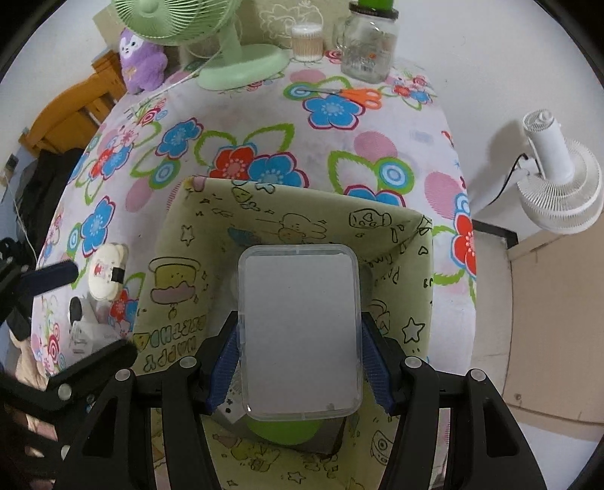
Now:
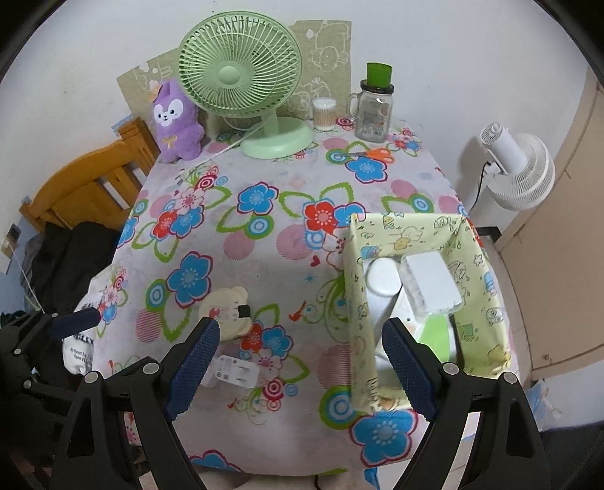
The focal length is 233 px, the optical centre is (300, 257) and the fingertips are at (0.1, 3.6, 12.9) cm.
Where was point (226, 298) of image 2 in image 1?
[108, 255]
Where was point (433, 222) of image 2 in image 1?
[346, 216]
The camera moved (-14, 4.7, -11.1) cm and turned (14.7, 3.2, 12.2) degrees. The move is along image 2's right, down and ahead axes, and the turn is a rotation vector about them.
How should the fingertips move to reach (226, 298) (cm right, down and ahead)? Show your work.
In image 1: (108, 255)
Lens distortion: too large to triangulate
Depth ≈ 30.2 cm
Right of the camera ≈ -10.0 cm
Down from the camera ≈ 5.5 cm
From the fingertips = (right, down, depth) - fingertips = (-10.0, 5.5, 30.2) - (0.1, 3.6, 12.9) = (-10.1, 1.9, 17.3) cm
Between the fingers? no
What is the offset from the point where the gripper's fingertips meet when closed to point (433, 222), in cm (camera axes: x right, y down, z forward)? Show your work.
In image 1: (346, 216)
Lens distortion: too large to triangulate
Depth ≈ 23.9 cm
Right of the camera ≈ 15.7 cm
Down from the camera ≈ -4.2 cm
From the fingertips = (right, down, depth) - fingertips = (15.7, -4.2, 23.9) - (0.1, 3.6, 12.9) = (15.6, -7.8, 11.0) cm
Between the fingers? no
